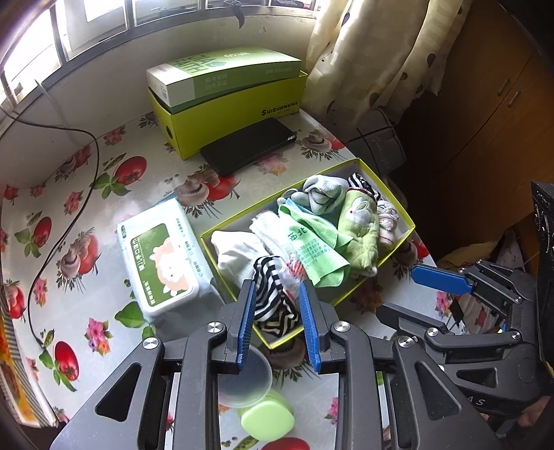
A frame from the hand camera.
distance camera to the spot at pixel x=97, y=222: 26 cm
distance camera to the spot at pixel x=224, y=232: 24 cm
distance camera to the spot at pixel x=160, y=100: 25 cm
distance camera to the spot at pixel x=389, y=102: 64 cm
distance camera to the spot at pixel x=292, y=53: 37 cm
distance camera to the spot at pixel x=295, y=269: 21 cm
